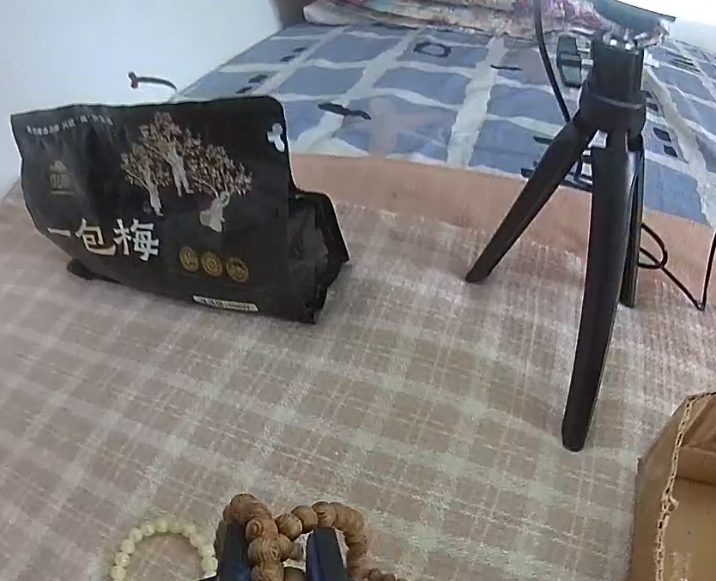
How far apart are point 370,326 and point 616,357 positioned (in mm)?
159

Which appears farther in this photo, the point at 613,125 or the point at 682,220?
the point at 682,220

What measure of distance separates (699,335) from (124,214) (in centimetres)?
40.3

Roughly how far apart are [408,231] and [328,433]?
0.605 feet

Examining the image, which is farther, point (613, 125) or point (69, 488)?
point (69, 488)

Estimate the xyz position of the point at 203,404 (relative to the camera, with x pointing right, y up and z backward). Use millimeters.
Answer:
(-88, -64, -287)

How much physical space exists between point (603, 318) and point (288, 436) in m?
0.17

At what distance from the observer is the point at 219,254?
1.022 ft

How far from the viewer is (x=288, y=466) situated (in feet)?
0.84

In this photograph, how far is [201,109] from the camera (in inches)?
10.31

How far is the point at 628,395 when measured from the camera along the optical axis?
0.924 ft

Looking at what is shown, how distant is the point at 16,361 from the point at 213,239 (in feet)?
0.58

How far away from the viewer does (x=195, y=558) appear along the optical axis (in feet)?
0.72

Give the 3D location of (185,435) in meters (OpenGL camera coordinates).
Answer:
(-0.095, -0.079, -0.272)

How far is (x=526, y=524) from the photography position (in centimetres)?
22.7

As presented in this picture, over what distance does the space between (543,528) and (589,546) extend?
26 mm

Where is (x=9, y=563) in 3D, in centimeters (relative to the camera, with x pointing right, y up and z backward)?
(-18.6, -14.1, -21.0)

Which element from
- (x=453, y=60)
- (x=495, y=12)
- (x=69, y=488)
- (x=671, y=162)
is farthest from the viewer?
(x=495, y=12)

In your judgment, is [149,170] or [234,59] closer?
[149,170]

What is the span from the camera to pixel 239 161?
27.8 cm

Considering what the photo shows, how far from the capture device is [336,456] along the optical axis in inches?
10.21

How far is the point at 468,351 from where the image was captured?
31.0cm

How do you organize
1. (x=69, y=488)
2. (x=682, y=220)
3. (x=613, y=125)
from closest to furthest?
(x=613, y=125)
(x=69, y=488)
(x=682, y=220)
